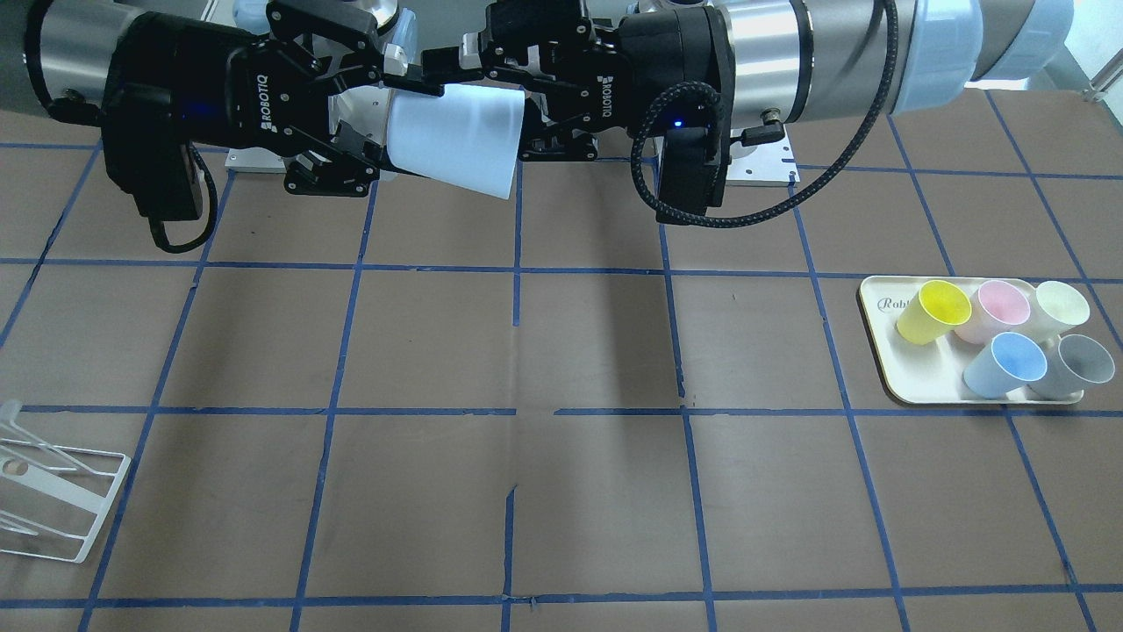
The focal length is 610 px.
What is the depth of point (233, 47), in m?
0.37
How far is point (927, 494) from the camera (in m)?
0.83
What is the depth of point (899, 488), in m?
0.83
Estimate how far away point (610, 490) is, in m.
0.80
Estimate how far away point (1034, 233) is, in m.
1.05
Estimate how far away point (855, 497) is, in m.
0.81
